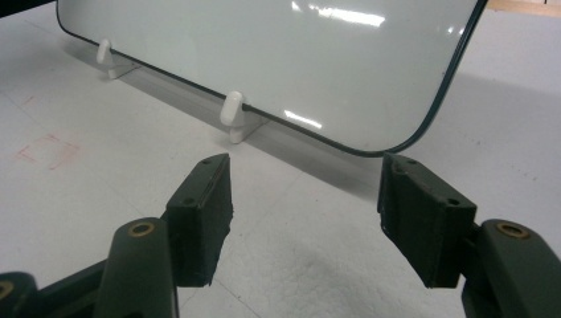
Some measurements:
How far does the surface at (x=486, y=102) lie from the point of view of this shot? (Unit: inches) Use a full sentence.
The surface at (x=486, y=102) appears at a camera distance of 8.3 inches.
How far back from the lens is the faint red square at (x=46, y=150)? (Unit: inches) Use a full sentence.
The faint red square at (x=46, y=150) sits 8.6 inches from the camera.
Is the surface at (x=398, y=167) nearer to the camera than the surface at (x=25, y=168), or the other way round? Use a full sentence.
In this photo, of the surface at (x=25, y=168) and the surface at (x=398, y=167), the one closer to the camera is the surface at (x=398, y=167).
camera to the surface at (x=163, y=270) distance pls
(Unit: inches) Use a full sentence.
The scene depth at the surface at (x=163, y=270) is 2.1 inches.
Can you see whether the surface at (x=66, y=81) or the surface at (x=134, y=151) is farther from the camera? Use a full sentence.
Between the surface at (x=66, y=81) and the surface at (x=134, y=151), the one lying at greater depth is the surface at (x=66, y=81).
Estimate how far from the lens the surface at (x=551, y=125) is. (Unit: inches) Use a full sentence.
The distance from the camera to the surface at (x=551, y=125) is 7.5 inches.
